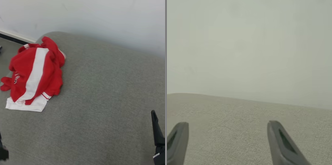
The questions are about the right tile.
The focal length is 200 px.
Query: Figure out whether the surface at [218, 66] or the surface at [212, 116] is nearer the camera. Answer in a sentence.
Result: That would be the surface at [212, 116].
Query: For the log: distance between the surface at [218, 66] and the surface at [212, 116]? Tell me briefly.
Result: roughly 31.9 cm
Query: Determine whether the surface at [287, 158] is positioned at a distance of less than 10 cm from the camera. (yes/no)
Result: Yes
Query: I'd like to know the distance between the surface at [282, 114] and the surface at [228, 110]. Tell me briefly.
Result: Roughly 11.0 cm.
Query: I want to know how far the surface at [282, 114] is from the camera. Tell me briefly.
Result: 34.8 cm or so.
Query: Which is farther away in this picture, the surface at [228, 110] or the surface at [226, 64]? Answer in a sentence.
Result: The surface at [226, 64] lies farther out.
